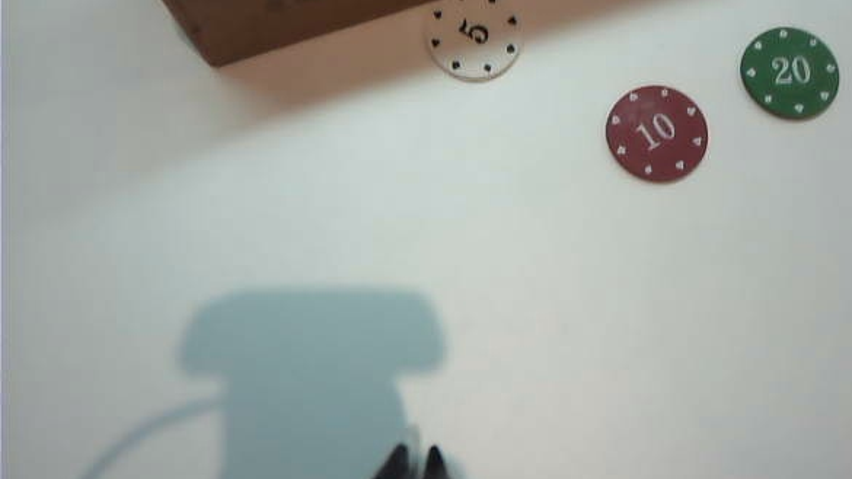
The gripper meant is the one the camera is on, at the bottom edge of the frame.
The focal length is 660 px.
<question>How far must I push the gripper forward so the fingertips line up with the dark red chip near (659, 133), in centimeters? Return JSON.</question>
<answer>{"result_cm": 17}</answer>
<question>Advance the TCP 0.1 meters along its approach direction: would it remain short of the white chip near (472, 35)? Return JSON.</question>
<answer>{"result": true}</answer>
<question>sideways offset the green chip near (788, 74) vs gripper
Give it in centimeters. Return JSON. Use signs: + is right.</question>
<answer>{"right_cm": 13}</answer>
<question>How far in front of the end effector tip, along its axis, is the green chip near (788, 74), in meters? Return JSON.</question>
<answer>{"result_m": 0.19}</answer>
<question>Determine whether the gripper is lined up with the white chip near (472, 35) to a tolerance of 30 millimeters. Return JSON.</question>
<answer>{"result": true}</answer>
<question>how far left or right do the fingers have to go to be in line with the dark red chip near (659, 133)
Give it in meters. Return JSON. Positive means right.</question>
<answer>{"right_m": 0.08}</answer>
